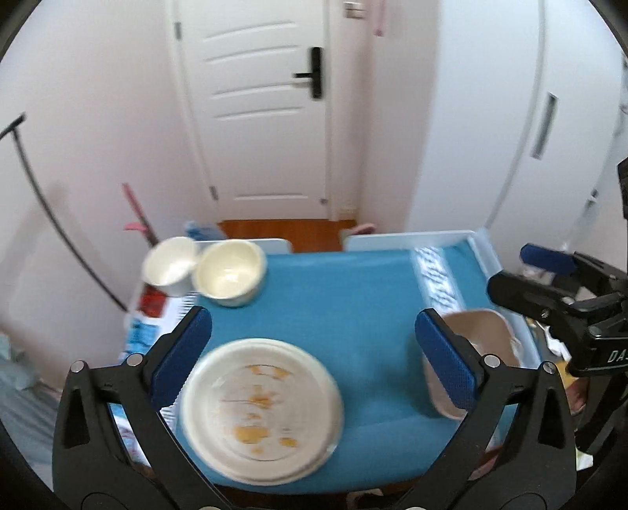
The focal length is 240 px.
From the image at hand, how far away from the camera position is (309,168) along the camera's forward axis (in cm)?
131.0

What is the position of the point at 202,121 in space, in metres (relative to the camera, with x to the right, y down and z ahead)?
(-0.595, -0.718, 1.067)

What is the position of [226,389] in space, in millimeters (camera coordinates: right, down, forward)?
(-118, 188, 281)

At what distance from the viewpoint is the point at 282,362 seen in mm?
300

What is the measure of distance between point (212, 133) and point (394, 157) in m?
0.987

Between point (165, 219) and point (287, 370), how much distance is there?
3.673 ft

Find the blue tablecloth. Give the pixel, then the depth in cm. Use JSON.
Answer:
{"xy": [353, 314], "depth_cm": 40.1}

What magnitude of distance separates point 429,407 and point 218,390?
0.312 m

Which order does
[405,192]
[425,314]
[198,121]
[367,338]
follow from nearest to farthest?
[425,314]
[367,338]
[405,192]
[198,121]

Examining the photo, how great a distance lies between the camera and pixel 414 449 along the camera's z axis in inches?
9.26

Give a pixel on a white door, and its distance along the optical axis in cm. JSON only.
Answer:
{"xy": [255, 118], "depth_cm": 108.0}

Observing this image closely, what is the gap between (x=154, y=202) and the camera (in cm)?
97.1

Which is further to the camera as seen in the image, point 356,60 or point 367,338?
point 356,60

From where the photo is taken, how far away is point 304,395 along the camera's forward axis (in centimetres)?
27.9

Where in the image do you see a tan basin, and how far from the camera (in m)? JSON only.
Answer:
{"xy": [481, 337], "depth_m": 0.329}

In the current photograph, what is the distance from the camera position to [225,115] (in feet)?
3.460

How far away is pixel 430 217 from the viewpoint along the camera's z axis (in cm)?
60.9

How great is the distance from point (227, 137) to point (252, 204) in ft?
1.668

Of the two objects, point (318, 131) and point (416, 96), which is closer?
point (416, 96)

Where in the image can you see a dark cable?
(55, 221)

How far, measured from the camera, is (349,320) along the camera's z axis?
393mm

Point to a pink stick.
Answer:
(136, 212)
